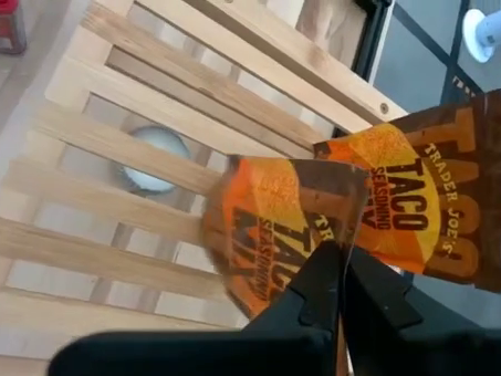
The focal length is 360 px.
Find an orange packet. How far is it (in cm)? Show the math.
Location: (430, 155)
Edges: (407, 116), (451, 280)
Size in pixels = √((451 − 407)² + (280 − 116)²) = 170 px
Actual size ≈ 7.7 cm
Distance from the camera = focal length × actual size ÷ size in pixels = 360 × 7.7 ÷ 170 = 16.3 cm
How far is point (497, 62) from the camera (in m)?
2.05
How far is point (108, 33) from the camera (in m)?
0.17
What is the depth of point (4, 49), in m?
0.27
